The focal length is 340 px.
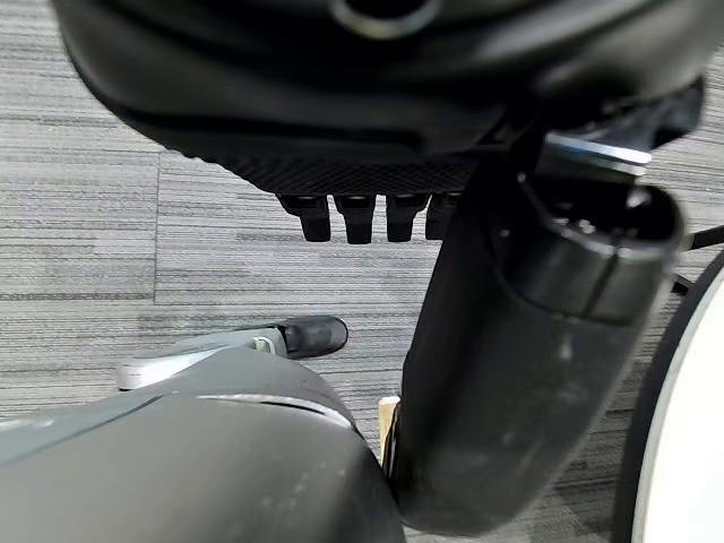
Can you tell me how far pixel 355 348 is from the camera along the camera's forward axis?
0.595 m

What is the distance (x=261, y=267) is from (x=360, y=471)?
1.779 ft

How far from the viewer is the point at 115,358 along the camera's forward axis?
1.748 feet

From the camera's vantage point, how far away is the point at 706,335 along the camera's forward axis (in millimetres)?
288

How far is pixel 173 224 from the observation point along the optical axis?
57.1cm

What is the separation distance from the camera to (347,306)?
0.603 m

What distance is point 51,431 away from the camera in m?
0.082

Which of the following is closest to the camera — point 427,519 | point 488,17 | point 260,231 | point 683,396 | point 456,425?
point 488,17

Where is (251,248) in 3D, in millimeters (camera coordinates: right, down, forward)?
(-215, -66, 587)

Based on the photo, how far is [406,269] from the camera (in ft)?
2.073

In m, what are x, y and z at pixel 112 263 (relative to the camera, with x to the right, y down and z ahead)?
(-0.421, -0.038, 0.548)

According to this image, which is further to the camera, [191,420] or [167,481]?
[191,420]

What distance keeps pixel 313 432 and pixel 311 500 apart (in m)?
0.022

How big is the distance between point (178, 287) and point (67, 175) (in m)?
0.253

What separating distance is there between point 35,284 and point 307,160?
0.691 meters

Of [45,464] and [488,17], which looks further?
[45,464]

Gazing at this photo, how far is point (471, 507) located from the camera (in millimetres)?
74

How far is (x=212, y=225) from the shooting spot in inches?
22.88

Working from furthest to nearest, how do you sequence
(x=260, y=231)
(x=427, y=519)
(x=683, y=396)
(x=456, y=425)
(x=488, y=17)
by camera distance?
(x=260, y=231) > (x=683, y=396) > (x=427, y=519) > (x=456, y=425) > (x=488, y=17)

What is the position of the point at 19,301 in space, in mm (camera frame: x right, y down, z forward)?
(-546, 22, 520)

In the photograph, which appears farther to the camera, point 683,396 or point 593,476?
point 593,476

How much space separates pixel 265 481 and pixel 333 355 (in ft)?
1.709

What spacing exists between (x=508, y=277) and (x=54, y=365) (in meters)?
0.702
